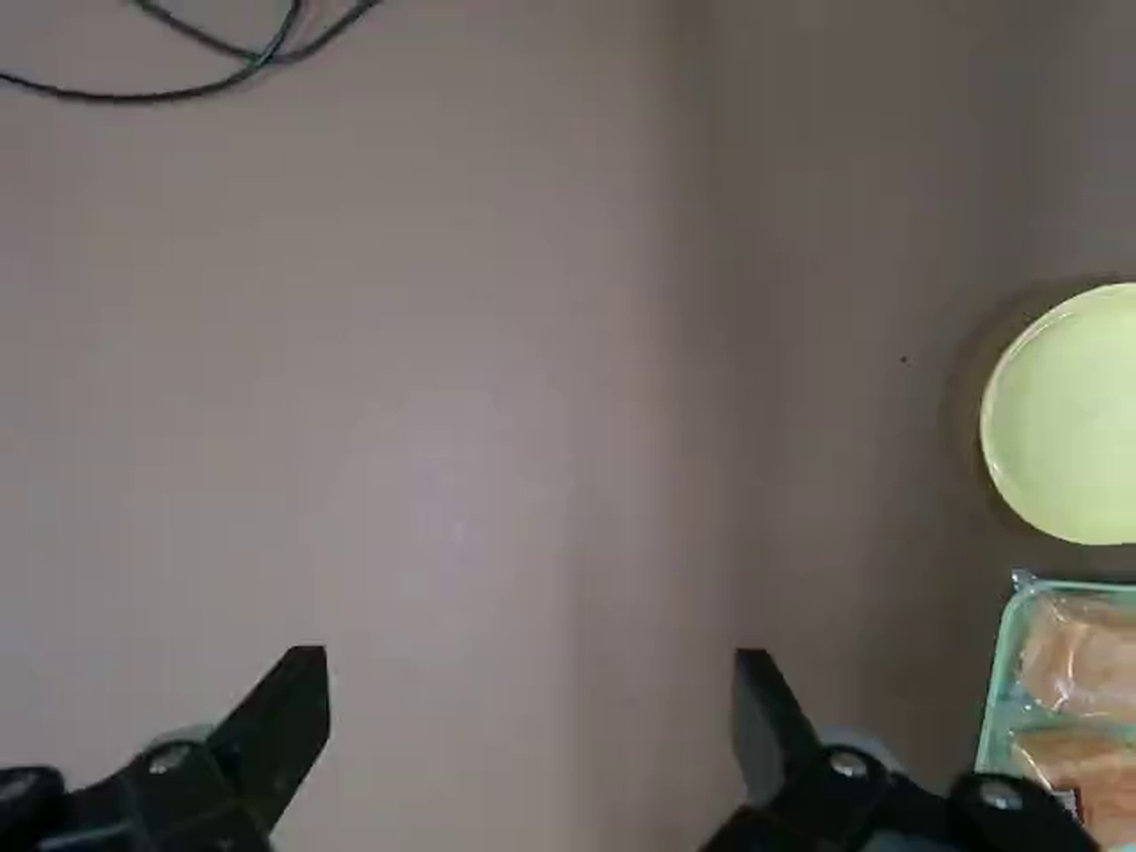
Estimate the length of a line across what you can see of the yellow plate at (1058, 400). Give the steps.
Real size ~ 16.7 cm
Edge pixels: (1057, 306), (1057, 536)
Apparent size = 536 - 306 = 230 px
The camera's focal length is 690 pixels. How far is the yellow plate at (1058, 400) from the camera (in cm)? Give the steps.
Depth = focal length * real size / apparent size = 690 * 16.7 / 230 = 50.1 cm
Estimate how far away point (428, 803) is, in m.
0.57
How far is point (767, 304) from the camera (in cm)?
49.1
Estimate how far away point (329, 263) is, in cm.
50.0
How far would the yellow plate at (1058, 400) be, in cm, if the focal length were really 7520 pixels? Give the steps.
Depth = focal length * real size / apparent size = 7520 * 16.7 / 230 = 546.0 cm
